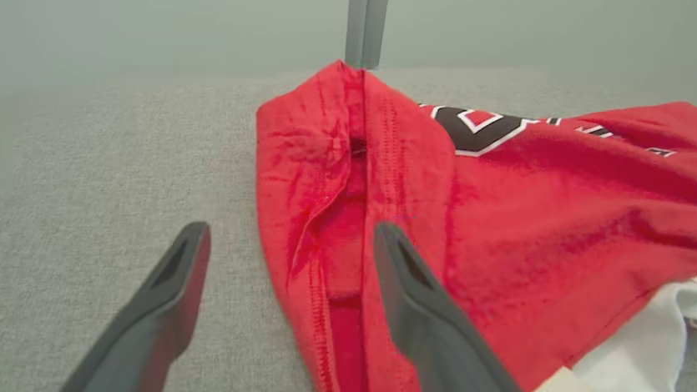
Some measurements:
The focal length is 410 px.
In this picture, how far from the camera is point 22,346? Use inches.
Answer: approximately 6.6 inches
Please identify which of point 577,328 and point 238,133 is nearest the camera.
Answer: point 577,328
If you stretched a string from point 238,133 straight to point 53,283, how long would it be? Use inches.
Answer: approximately 6.9 inches
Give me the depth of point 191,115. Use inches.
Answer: approximately 13.4 inches
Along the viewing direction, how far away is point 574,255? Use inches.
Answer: approximately 8.0 inches
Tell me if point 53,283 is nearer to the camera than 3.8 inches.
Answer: no
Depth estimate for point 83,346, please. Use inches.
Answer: approximately 6.8 inches
